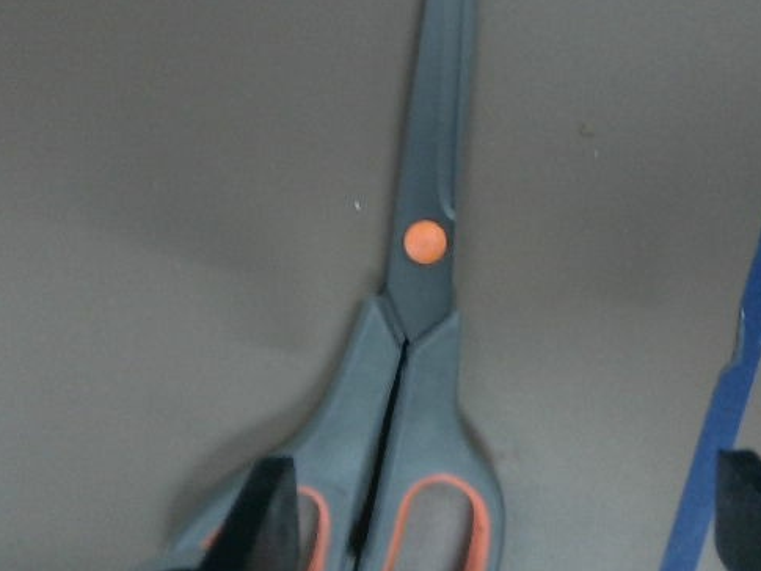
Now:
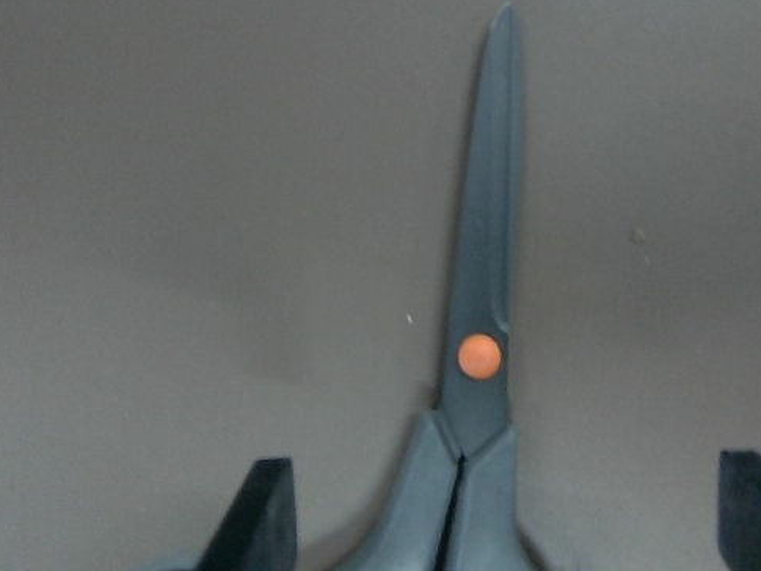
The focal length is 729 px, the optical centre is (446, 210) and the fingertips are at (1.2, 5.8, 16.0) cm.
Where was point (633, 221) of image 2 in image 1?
[583, 115]
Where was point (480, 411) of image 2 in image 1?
[425, 296]
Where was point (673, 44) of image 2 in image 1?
out of view
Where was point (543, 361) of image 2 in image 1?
[489, 251]
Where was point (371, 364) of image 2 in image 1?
[318, 249]
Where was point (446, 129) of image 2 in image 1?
[398, 12]
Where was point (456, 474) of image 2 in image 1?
[400, 357]
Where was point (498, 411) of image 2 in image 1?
[442, 296]
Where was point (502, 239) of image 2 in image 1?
[452, 126]
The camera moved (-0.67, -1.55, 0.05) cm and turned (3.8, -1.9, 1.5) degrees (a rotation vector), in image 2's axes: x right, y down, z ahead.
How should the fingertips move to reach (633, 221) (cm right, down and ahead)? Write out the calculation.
Same point in image 1: (583, 115)
Lens distortion: small
With the camera's turn undone = (583, 115) rotated by (-3.8, 1.9, -1.5) degrees = (605, 159)
Disparity in y = 159 - 221 = -62 px
Pixels from centre = 159 - 210 = -51 px
Depth = (focal length · move down - pixels from centre · move ahead) / disparity = (729 · (-1.55) - (-51) · 0.05) / (-62) = (-1129.95 - (-2.55)) / (-62) = -1127.4 / (-62) = 18.2 cm
Right of the camera = (x - centre x) · depth / focal length = (633 - 446) · 18.2 / 729 = 4.7 cm
Down from the camera = (y - centre y) · depth / focal length = (221 - 210) · 18.2 / 729 = 0.3 cm
From the fingertips = (right, down, depth) - fingertips = (4.7, 0.3, 18.2) - (1.2, 5.8, 16.0) = (3.5, -5.5, 2.2) cm
Between the fingers? no
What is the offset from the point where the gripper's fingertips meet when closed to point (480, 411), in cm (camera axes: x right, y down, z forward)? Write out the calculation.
Same point in image 1: (425, 296)
Lens distortion: small
With the camera's turn undone = (425, 296) rotated by (-3.8, 1.9, -1.5) degrees = (452, 346)
Disparity in y = 346 - 411 = -65 px
Pixels from centre = 346 - 210 = 136 px
Depth = (focal length · move down - pixels from centre · move ahead) / disparity = (729 · (-1.55) - 136 · 0.05) / (-65) = (-1129.95 - 6.8) / (-65) = -1136.75 / (-65) = 17.5 cm
Right of the camera = (x - centre x) · depth / focal length = (480 - 446) · 17.5 / 729 = 0.8 cm
Down from the camera = (y - centre y) · depth / focal length = (411 - 210) · 17.5 / 729 = 4.8 cm
From the fingertips = (right, down, depth) - fingertips = (0.8, 4.8, 17.5) - (1.2, 5.8, 16.0) = (-0.4, -1.0, 1.5) cm
Between the fingers? no
